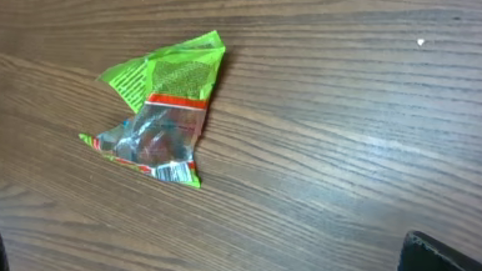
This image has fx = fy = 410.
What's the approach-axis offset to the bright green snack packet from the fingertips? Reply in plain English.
The approach depth from the fingertips to the bright green snack packet is about 29.4 centimeters.
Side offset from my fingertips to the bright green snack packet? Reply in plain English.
The left/right displacement of the bright green snack packet relative to the tool tip is 3.8 centimeters left.
